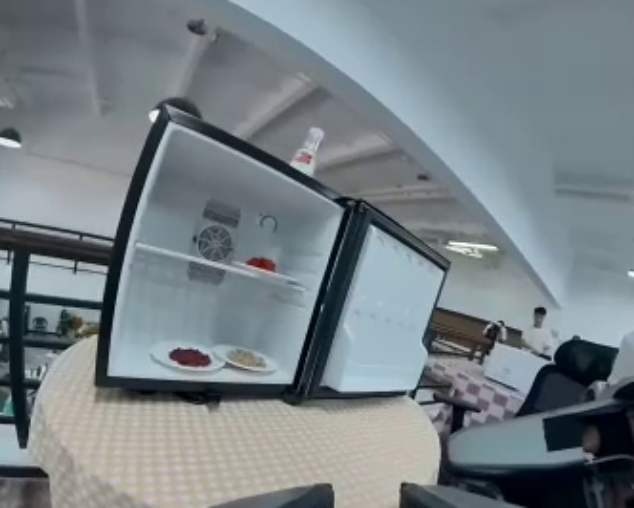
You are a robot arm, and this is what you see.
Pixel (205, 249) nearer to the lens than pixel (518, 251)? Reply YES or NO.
YES

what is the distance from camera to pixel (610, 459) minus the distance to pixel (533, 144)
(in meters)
approx. -2.82 m

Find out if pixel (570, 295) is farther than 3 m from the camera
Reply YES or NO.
YES

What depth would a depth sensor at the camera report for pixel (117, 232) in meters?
approx. 0.43 m

